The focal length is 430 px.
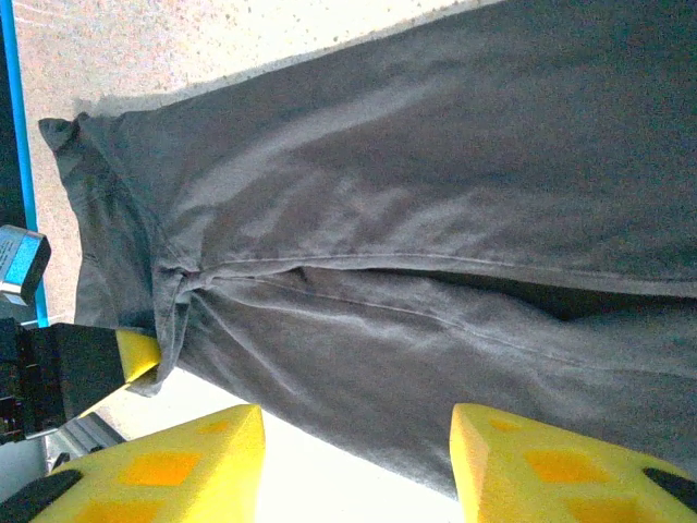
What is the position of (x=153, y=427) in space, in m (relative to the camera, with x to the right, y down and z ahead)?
(-0.206, 0.169, 0.443)

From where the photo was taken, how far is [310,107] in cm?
25.1

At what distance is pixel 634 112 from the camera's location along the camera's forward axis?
158mm

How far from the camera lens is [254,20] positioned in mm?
268

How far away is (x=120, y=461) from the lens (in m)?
0.066

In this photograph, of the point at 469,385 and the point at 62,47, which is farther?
the point at 62,47

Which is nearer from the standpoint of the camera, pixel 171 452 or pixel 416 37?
pixel 171 452

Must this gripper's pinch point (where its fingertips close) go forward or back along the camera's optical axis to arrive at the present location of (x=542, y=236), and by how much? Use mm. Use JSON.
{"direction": "forward", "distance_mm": 91}

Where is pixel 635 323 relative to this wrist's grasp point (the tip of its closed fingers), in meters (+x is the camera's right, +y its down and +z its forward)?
(0.108, -0.013, 0.068)

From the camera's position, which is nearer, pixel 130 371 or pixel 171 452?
pixel 171 452

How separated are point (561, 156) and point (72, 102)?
0.482 metres

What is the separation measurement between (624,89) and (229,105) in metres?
0.234

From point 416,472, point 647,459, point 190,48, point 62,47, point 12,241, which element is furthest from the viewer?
point 62,47

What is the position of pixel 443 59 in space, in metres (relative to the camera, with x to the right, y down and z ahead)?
(0.044, -0.097, 0.199)

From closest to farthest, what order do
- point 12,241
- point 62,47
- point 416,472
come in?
1. point 416,472
2. point 12,241
3. point 62,47

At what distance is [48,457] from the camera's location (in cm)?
68.9

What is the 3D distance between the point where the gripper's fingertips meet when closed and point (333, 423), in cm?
19.1

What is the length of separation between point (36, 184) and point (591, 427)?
0.650m

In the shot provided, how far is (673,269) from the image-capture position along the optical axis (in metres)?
0.154

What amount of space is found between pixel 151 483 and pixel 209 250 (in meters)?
0.240

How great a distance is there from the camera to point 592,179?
16.9 cm

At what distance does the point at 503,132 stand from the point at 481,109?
1.5 cm

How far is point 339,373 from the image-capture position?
26.3 cm

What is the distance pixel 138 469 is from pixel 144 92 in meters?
0.369

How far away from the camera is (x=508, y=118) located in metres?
0.185

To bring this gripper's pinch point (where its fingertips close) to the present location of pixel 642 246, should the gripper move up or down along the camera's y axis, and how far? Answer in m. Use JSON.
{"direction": "up", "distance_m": 0.042}

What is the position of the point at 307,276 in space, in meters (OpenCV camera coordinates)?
(-0.026, 0.006, 0.257)
